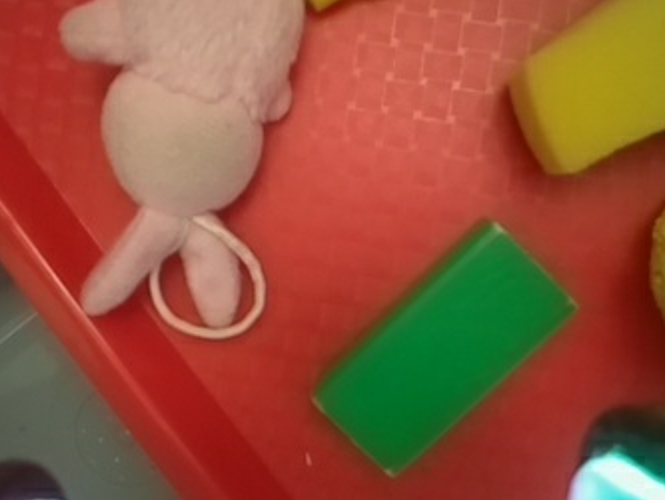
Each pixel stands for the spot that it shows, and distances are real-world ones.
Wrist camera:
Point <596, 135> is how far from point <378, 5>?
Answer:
6.2 centimetres
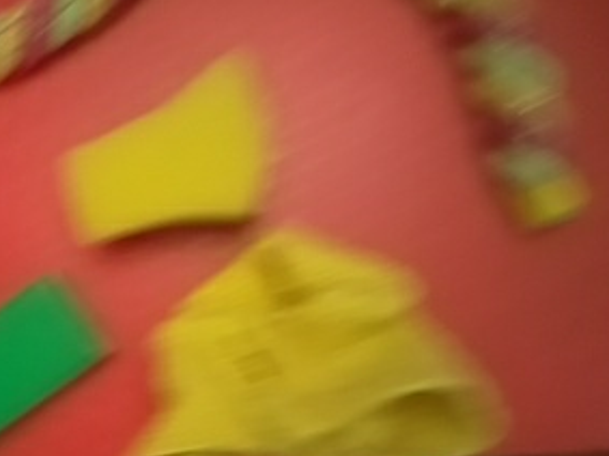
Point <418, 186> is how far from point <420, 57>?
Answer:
3.8 centimetres
